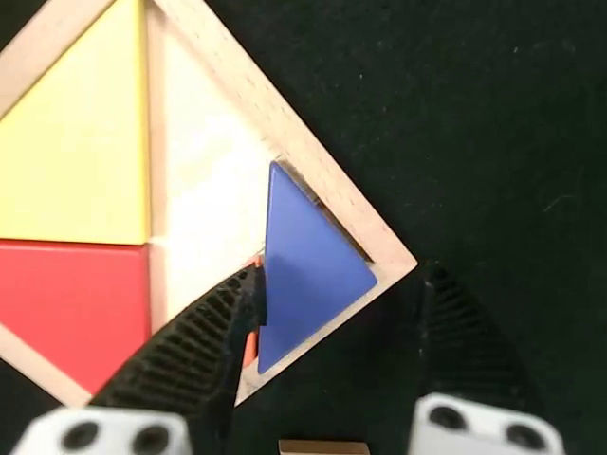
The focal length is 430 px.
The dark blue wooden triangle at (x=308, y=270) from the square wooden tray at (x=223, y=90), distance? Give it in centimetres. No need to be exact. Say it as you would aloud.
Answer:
Six centimetres.
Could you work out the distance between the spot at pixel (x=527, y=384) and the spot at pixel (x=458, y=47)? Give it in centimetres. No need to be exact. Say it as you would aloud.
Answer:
Nine centimetres.
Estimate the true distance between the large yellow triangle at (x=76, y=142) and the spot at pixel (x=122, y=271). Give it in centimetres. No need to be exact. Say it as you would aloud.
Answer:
Four centimetres.
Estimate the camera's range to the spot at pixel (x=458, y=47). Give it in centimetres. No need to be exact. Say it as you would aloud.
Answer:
Thirteen centimetres.
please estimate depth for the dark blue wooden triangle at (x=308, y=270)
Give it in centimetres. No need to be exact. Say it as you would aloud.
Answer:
Thirteen centimetres.
